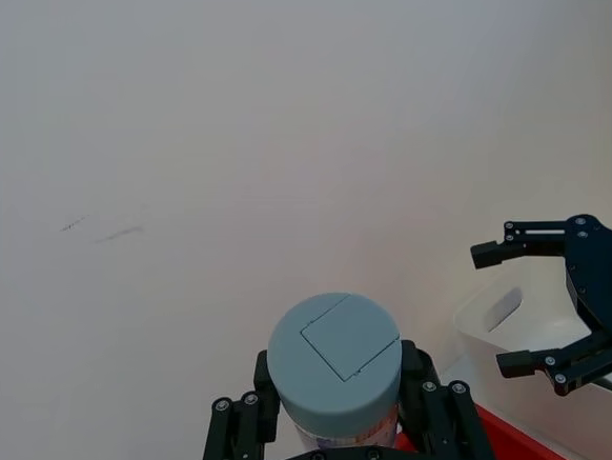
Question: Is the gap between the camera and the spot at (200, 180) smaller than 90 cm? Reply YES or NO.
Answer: YES

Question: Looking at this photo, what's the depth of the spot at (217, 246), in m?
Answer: Around 0.397 m.

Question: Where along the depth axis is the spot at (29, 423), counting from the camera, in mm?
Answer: Somewhere near 342 mm.

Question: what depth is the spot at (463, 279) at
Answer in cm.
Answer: Around 56.0 cm.

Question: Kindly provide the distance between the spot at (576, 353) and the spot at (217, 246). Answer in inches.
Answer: My estimate is 11.7 in.

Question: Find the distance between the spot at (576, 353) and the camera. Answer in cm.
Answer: Around 21.6 cm.

